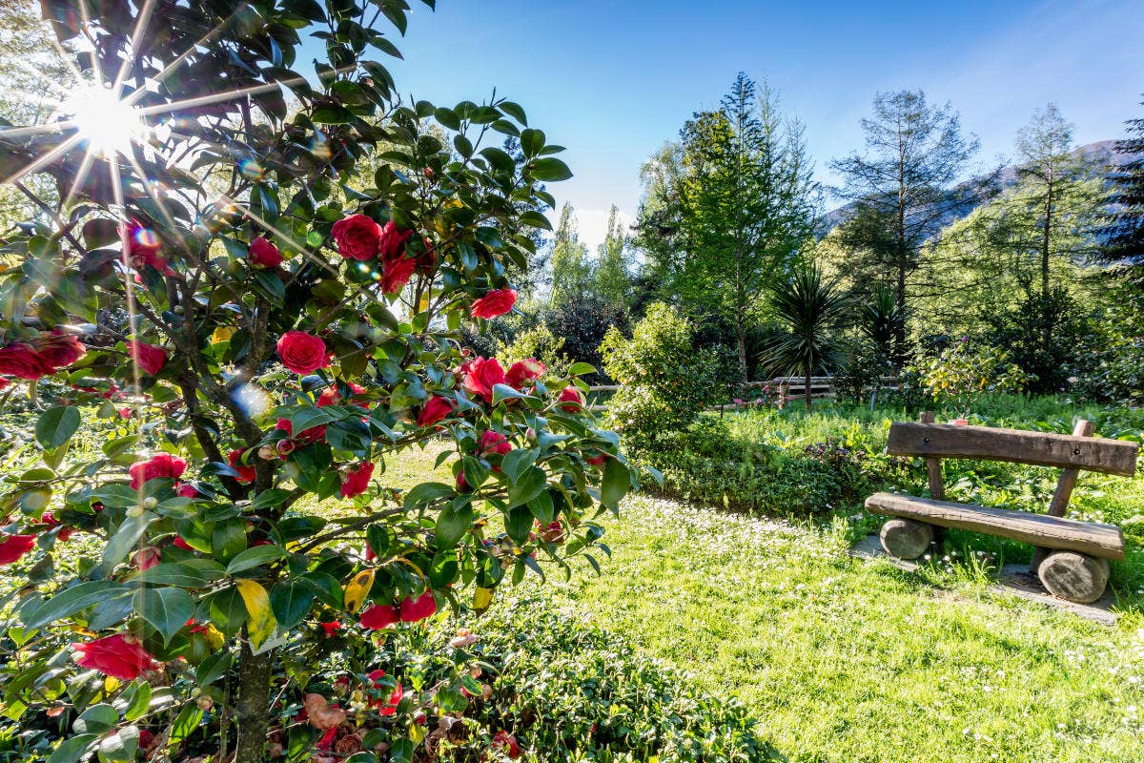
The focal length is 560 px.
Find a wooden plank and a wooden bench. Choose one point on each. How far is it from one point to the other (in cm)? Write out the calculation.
Wooden plank: at (1006, 523), depth ~ 311.3 cm
Wooden bench: at (1047, 532), depth ~ 297.8 cm
Gap in the image plane ~ 11.4 cm
Depth gap = 311.3 - 297.8 = 13.5 cm
Total distance = sqrt(gap in the image plane**2 + depth gap**2) = sqrt(11.4**2 + 13.5**2) = 17.7 cm
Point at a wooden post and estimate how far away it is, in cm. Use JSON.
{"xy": [1062, 494], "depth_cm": 332.0}
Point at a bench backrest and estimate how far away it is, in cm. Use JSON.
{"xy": [1012, 446], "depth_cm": 337.6}
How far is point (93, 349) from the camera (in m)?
1.226
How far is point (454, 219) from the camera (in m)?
1.407
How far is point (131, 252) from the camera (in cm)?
118.4
